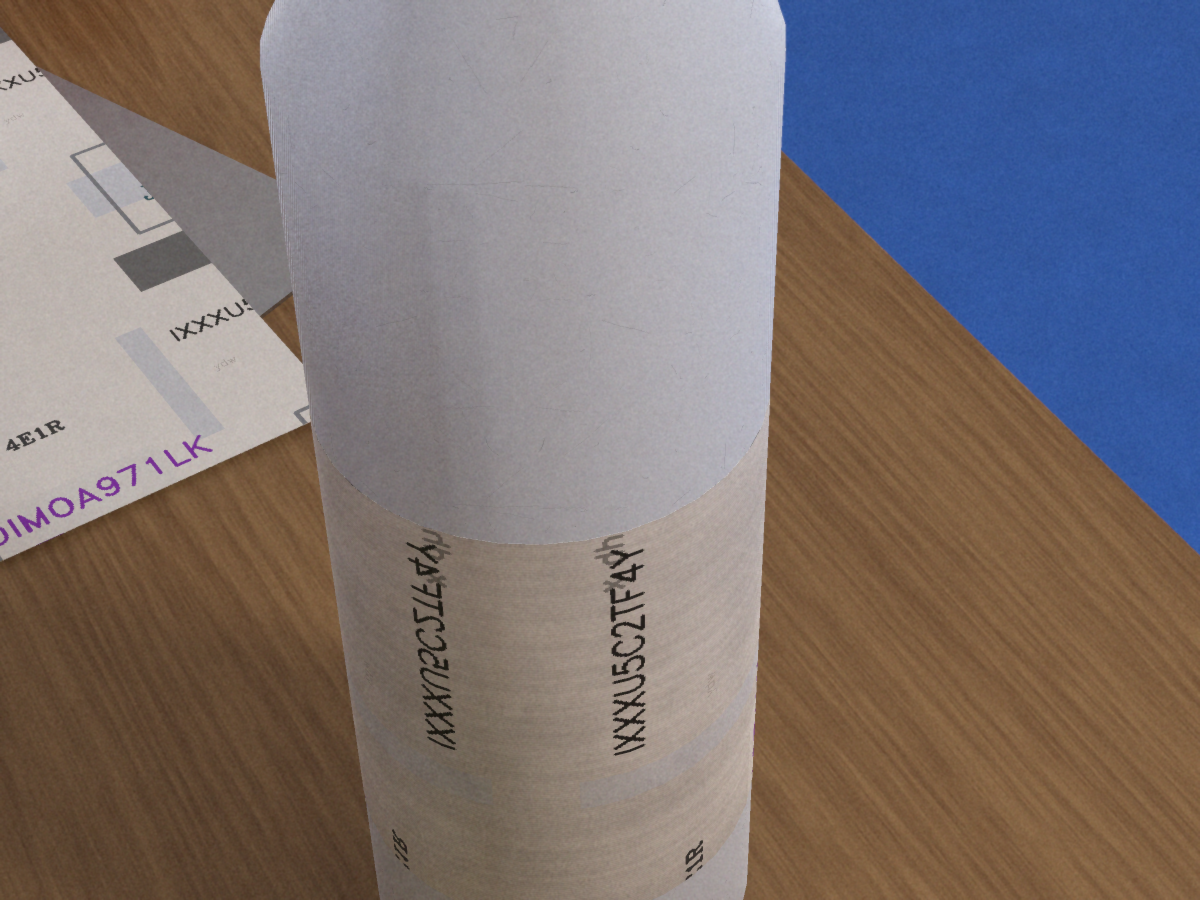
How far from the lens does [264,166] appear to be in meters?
0.742

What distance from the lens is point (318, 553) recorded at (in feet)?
2.017

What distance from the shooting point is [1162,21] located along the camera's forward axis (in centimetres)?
220.6

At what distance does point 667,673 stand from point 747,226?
9.9 centimetres

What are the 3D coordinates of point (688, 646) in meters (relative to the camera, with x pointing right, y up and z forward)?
(0.017, -0.038, 0.435)

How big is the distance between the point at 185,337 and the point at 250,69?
5.65 inches

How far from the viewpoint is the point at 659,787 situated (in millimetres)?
458

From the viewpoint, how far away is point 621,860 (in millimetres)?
469

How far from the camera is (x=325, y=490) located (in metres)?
0.430

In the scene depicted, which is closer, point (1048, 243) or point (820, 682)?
point (820, 682)

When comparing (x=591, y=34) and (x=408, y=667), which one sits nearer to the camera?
(x=591, y=34)

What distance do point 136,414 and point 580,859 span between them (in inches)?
9.73

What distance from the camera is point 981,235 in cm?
197.0

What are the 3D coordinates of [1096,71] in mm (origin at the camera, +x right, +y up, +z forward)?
(471, 359, 2147)

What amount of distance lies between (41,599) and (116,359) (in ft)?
0.311

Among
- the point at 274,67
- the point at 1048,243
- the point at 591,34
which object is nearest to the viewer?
the point at 591,34

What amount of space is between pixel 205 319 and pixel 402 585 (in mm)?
284

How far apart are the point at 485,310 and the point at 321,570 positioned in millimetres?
259

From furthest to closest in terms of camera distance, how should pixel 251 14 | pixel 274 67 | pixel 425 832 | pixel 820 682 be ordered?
pixel 251 14, pixel 820 682, pixel 425 832, pixel 274 67

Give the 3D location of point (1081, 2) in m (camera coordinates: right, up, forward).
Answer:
(0.475, 0.441, 2.233)

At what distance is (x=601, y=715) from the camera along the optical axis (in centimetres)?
43.5

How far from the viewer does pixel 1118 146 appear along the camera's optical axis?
2060 mm

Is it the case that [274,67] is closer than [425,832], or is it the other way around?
[274,67]
